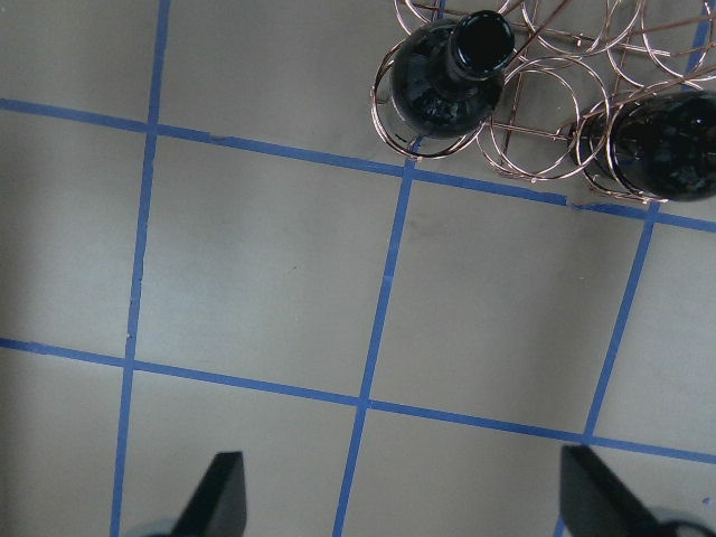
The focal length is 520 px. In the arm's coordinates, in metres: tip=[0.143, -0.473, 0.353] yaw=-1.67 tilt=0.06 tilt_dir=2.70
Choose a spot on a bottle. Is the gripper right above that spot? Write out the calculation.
Bottle: at (433, 66)
Where the gripper would land: (380, 275)
Offset right in the picture ≈ 0.029 m
Offset up in the picture ≈ 0.151 m
Picture right, in the arm's axes = (cos(yaw), sin(yaw)) = (cos(-1.67), sin(-1.67)) = (-0.099, -0.995)
Picture up, in the arm's axes = (-sin(yaw), cos(yaw)) = (0.995, -0.099)
Move = offset right · picture right + offset up · picture up = 0.029 · (-0.099, -0.995) + 0.151 · (0.995, -0.099) = (0.147, -0.044) m
Goal = tip + move = (0.143, -0.473) + (0.147, -0.044) = (0.290, -0.517) m
Length of the move = √(0.147² + (-0.044)²) = 0.153 m
Lined up (within 0.02 m)? 0.153 ≥ 0.02, so no
